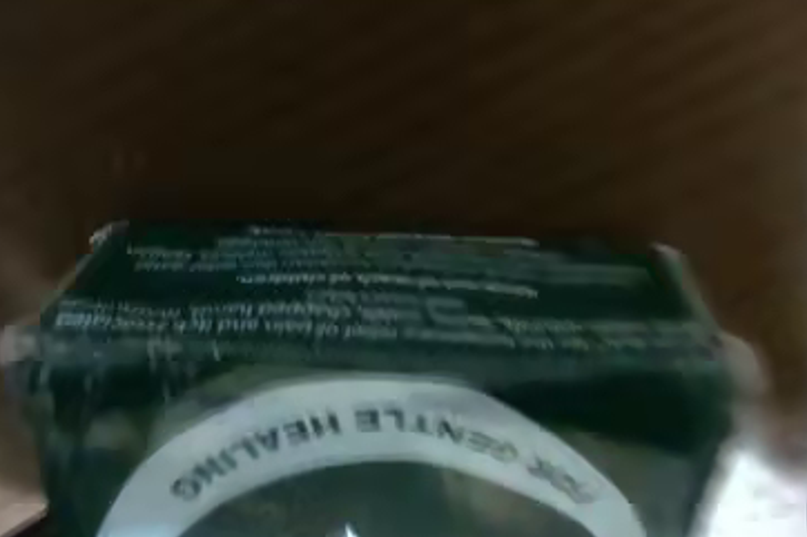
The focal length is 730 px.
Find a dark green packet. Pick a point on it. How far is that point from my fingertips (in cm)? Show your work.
Where the fingertips would meet: pixel (460, 525), depth ≈ 9.5 cm
Dark green packet: pixel (382, 431), depth ≈ 6.1 cm
Forward = object depth - fingertip depth = 6.1 - 9.5 = -3.4 cm
Right of the fingertips ≈ -0.6 cm
Down from the fingertips ≈ -2.0 cm
Straight-line distance = √(forward² + right² + down²) = √((-3.4)² + (-0.6)² + (-2.0)²) = 4.0 cm
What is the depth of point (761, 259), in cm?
8.6
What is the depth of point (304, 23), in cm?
7.3
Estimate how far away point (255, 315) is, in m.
0.064
